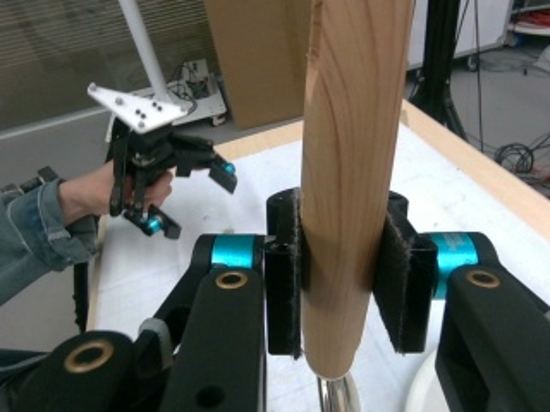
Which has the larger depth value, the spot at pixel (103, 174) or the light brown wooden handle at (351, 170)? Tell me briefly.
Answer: Farther: the spot at pixel (103, 174)
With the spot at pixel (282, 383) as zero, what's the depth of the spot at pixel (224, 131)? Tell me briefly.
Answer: It's 173.2 centimeters farther away.
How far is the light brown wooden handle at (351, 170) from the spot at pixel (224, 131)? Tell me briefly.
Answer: I get 205.0 centimeters.
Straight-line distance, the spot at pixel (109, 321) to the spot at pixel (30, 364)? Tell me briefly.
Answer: About 13.1 centimeters.
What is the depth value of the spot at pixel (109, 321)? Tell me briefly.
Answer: About 42.6 centimeters from the camera.
